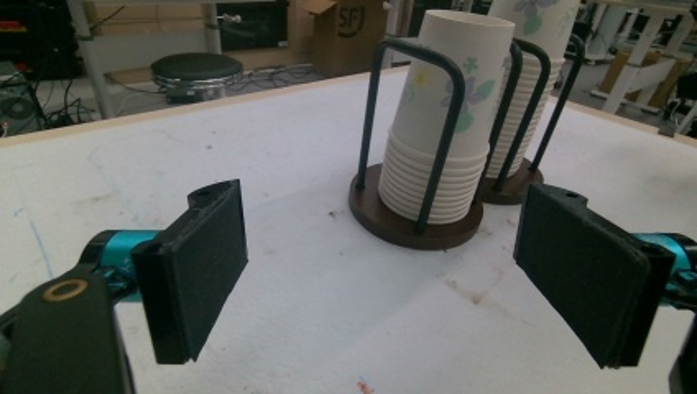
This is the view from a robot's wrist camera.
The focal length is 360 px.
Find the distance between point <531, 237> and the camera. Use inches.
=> 3.9 in
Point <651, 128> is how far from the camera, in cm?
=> 57.5 cm
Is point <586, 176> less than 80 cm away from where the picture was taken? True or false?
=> true
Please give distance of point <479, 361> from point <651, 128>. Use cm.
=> 61.0 cm
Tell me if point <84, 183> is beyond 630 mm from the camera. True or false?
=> false
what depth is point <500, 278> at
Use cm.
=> 23.6 cm
